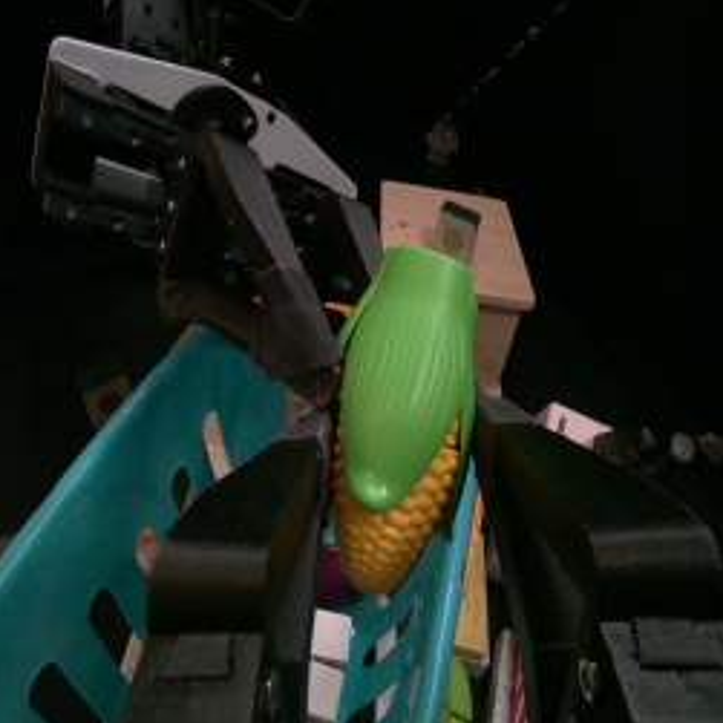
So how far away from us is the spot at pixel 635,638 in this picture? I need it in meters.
0.07 meters

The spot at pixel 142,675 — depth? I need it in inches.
3 inches

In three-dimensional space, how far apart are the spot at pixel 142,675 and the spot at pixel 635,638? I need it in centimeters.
8 centimeters

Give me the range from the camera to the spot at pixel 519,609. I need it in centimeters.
11 centimeters

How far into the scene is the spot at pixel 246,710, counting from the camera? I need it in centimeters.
7 centimeters

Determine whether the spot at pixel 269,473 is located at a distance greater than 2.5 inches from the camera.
yes

